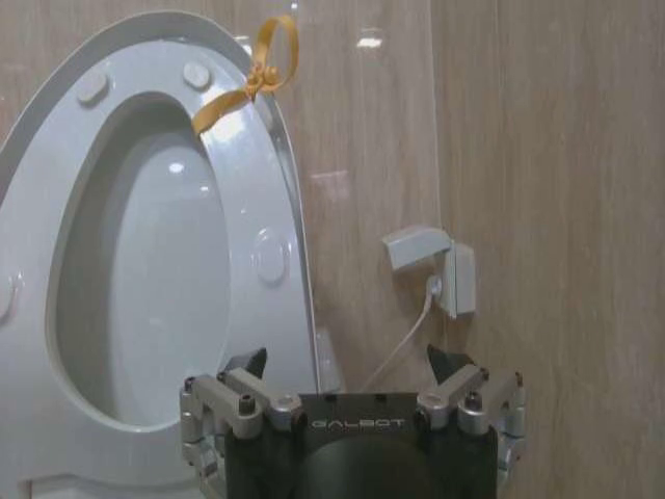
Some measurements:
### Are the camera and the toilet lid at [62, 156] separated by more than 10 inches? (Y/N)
Y

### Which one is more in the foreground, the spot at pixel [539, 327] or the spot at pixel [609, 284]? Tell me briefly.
The nearer one is the spot at pixel [609, 284].

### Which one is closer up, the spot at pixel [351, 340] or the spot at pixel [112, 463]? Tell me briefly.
That's the spot at pixel [112, 463].

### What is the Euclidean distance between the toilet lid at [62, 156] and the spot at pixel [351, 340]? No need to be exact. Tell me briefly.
It's about 20 inches.

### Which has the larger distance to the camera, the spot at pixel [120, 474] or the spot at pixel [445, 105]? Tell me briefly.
Looks like the spot at pixel [445, 105].

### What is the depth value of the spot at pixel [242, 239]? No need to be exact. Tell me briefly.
Estimated at 15 inches.

